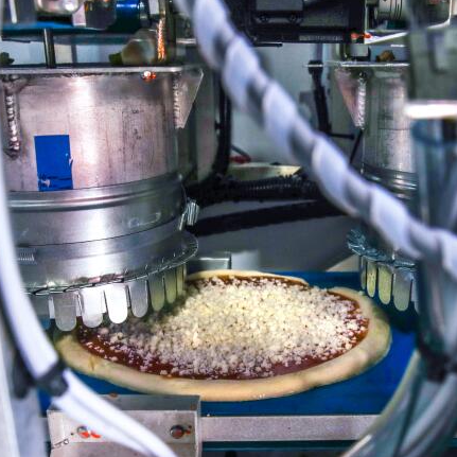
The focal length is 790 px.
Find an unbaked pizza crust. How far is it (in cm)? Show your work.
Pixel: (243, 388)
Endpoints: (71, 366), (389, 344)
Span in the image = sqrt((389 - 71)^2 + (366 - 344)^2) = 319 px
Physical span: about 27.5 cm
Depth = focal length * physical span / span in the image = 790 * 27.5 / 319 = 68.1 cm
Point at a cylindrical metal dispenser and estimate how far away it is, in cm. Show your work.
Pixel: (98, 188)
Endpoints: (91, 67), (102, 319)
Span in the image = sqrt((102 - 91)^2 + (319 - 67)^2) = 252 px
Physical span: about 21.9 cm
Depth = focal length * physical span / span in the image = 790 * 21.9 / 252 = 68.7 cm
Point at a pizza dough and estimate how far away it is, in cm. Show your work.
Pixel: (238, 340)
Endpoints: (63, 356), (387, 328)
Span in the image = sqrt((387 - 63)^2 + (356 - 328)^2) = 325 px
Physical span: about 30.3 cm
Depth = focal length * physical span / span in the image = 790 * 30.3 / 325 = 73.7 cm
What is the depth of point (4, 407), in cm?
36.3
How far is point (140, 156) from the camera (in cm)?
69.3
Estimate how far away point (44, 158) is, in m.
0.658
